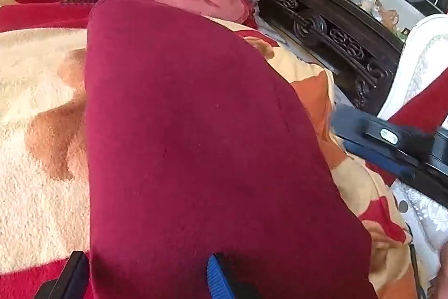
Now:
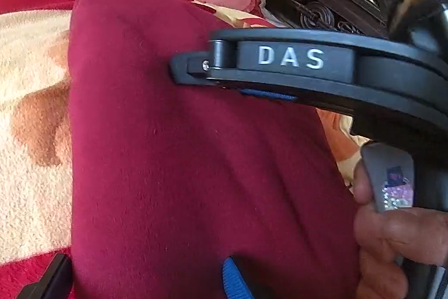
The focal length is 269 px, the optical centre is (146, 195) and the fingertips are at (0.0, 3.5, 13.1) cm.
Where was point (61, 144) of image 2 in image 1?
[72, 159]
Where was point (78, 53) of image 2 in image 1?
[94, 68]
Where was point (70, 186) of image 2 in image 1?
[84, 196]
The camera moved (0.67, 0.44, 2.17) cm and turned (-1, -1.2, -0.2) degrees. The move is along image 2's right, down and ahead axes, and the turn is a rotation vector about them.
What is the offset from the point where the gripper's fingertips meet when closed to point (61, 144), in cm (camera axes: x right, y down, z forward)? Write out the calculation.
Match in image 1: (72, 159)
Lens distortion: too large to triangulate
Depth by eye ~ 16.2 cm
Right of the camera ~ -5.4 cm
Down from the camera ~ -3.2 cm
Offset = (right, down, depth) - fingertips = (-5.4, -3.2, 16.2) - (0.0, 3.5, 13.1) = (-5.4, -6.7, 3.1) cm
If I closed now, would that point be between the fingertips? no
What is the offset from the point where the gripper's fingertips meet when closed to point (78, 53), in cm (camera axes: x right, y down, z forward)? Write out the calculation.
Match in image 1: (94, 68)
Lens distortion: too large to triangulate
Depth by eye ~ 13.8 cm
Right of the camera ~ -4.0 cm
Down from the camera ~ -8.3 cm
Offset = (right, down, depth) - fingertips = (-4.0, -8.3, 13.8) - (0.0, 3.5, 13.1) = (-4.0, -11.8, 0.7) cm
If I closed now, would that point be between the fingertips? no
